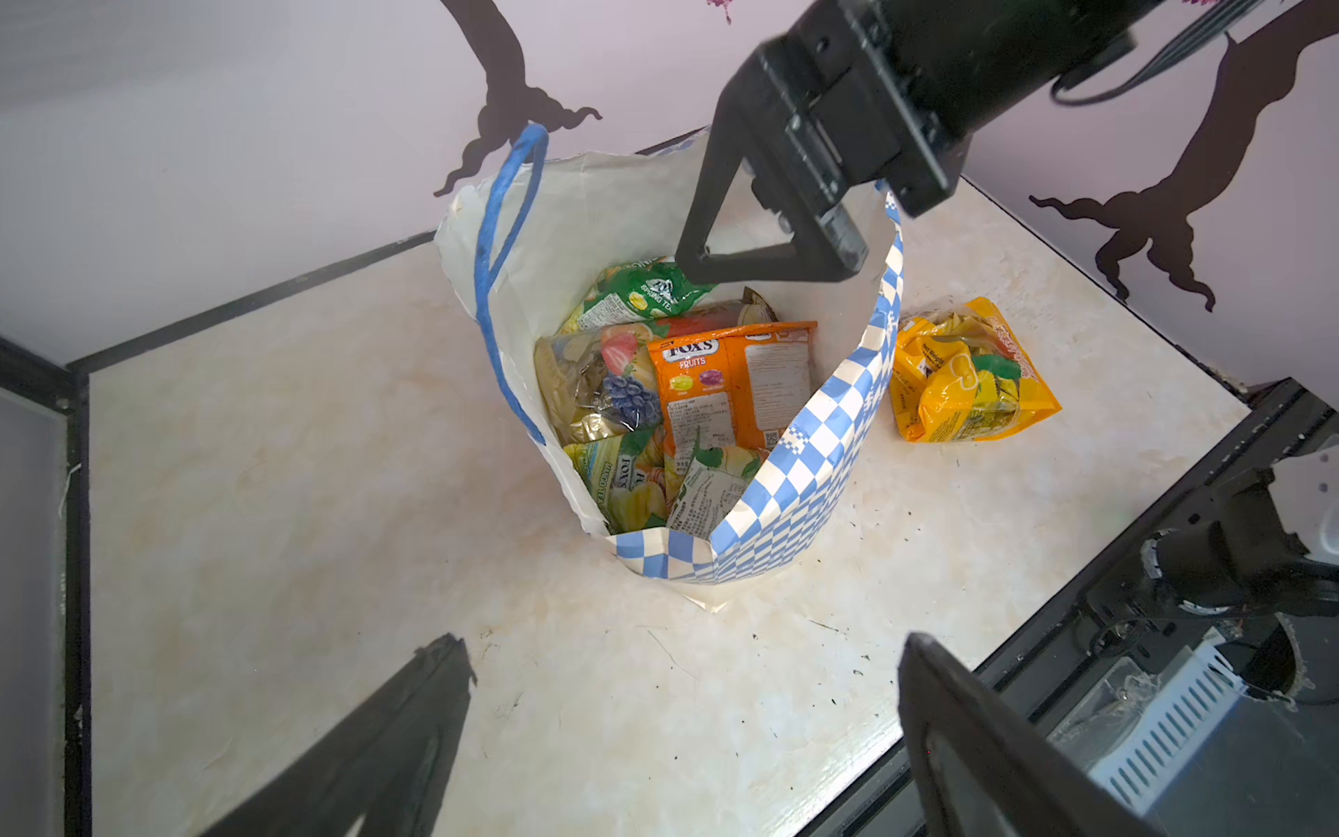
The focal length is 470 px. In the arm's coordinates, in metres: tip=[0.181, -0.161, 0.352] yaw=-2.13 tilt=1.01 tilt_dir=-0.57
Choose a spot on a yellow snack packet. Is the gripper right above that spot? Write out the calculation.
Yellow snack packet: at (969, 388)
Going straight down, the gripper lands at: (669, 692)
Gap right in the image ≈ 0.279 m
Gap up in the image ≈ 0.229 m
Image right, in the arm's axes = (cos(yaw), sin(yaw)) = (cos(-2.13), sin(-2.13)) = (-0.531, -0.848)
Image up, in the arm's axes = (-sin(yaw), cos(yaw)) = (0.848, -0.531)
Move = gap right × image right + gap up × image up = 0.279 × (-0.531, -0.848) + 0.229 × (0.848, -0.531) = (0.046, -0.358) m
Goal = tip + move = (0.181, -0.161) + (0.046, -0.358) = (0.227, -0.519) m
Distance to move = √(0.046² + (-0.358)²) = 0.361 m
Lined up (within 0.02 m)? 0.361 ≥ 0.02, so no
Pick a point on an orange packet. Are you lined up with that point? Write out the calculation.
Orange packet: at (732, 376)
Going straight down, the gripper lands at: (669, 692)
Gap right in the image ≈ 0.047 m
Gap up in the image ≈ 0.193 m
Image right, in the arm's axes = (cos(yaw), sin(yaw)) = (cos(-2.13), sin(-2.13)) = (-0.531, -0.848)
Image up, in the arm's axes = (-sin(yaw), cos(yaw)) = (0.848, -0.531)
Move = gap right × image right + gap up × image up = 0.047 × (-0.531, -0.848) + 0.193 × (0.848, -0.531) = (0.139, -0.142) m
Goal = tip + move = (0.181, -0.161) + (0.139, -0.142) = (0.320, -0.303) m
Distance to move = √(0.139² + (-0.142)²) = 0.199 m
Lined up (within 0.02 m)? 0.199 ≥ 0.02, so no
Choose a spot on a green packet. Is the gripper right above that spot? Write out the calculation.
Green packet: at (639, 291)
Going straight down, the gripper lands at: (669, 692)
Gap right in the image ≈ -0.028 m
Gap up in the image ≈ 0.273 m
Image right, in the arm's axes = (cos(yaw), sin(yaw)) = (cos(-2.13), sin(-2.13)) = (-0.531, -0.848)
Image up, in the arm's axes = (-sin(yaw), cos(yaw)) = (0.848, -0.531)
Move = gap right × image right + gap up × image up = -0.028 × (-0.531, -0.848) + 0.273 × (0.848, -0.531) = (0.246, -0.121) m
Goal = tip + move = (0.181, -0.161) + (0.246, -0.121) = (0.427, -0.282) m
Distance to move = √(0.246² + (-0.121)²) = 0.274 m
Lined up (within 0.02 m)? 0.274 ≥ 0.02, so no
